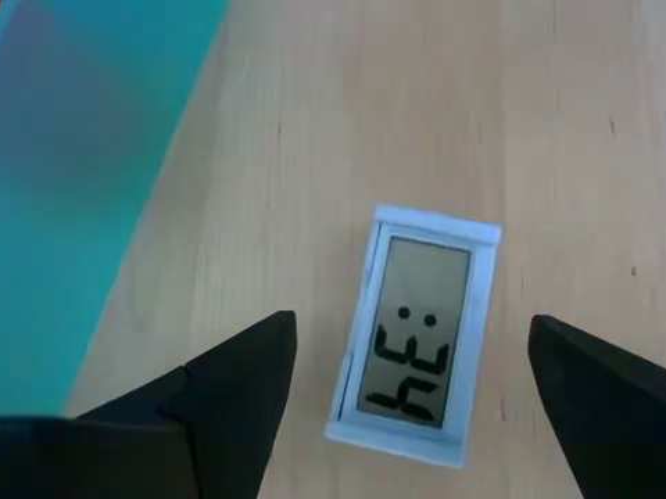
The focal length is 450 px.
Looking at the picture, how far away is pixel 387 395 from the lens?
0.11m

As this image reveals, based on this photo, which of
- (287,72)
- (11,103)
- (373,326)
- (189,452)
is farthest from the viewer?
(287,72)

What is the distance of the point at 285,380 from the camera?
0.10m

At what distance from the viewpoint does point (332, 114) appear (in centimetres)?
14.7

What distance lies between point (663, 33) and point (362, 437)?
0.16 meters

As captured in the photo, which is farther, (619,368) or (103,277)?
(103,277)

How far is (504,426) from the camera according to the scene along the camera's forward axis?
120mm

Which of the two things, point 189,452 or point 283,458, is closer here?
point 189,452

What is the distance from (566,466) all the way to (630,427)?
61 mm

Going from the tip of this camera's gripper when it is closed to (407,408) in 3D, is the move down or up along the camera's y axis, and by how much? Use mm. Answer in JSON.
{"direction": "down", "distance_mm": 20}

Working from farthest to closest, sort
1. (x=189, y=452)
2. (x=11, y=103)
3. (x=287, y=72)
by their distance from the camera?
(x=287, y=72) > (x=11, y=103) > (x=189, y=452)

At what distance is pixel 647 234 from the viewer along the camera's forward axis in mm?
126

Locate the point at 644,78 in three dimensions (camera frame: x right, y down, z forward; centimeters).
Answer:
(10.1, -5.6, 13.7)

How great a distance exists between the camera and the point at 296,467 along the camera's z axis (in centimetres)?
12.4

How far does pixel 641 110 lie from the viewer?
135 mm

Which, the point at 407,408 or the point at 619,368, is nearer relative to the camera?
the point at 619,368

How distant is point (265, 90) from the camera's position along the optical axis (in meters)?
0.15

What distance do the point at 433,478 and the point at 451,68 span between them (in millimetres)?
126

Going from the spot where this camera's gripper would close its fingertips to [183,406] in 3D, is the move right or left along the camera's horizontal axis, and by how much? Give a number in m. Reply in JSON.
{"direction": "left", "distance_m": 0.039}

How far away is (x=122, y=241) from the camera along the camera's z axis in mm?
142

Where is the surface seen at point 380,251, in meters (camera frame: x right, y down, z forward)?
(0.013, 0.001, 0.121)

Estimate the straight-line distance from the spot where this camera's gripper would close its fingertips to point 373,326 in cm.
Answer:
1.3

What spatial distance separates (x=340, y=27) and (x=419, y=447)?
0.13 meters

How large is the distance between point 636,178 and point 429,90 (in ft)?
0.23

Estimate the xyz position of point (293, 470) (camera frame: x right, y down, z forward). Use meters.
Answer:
(-0.011, 0.061, 0.124)

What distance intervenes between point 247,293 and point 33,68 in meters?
0.07

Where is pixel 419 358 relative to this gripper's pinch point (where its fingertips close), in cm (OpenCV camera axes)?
(0.4, 0.8, 0.7)
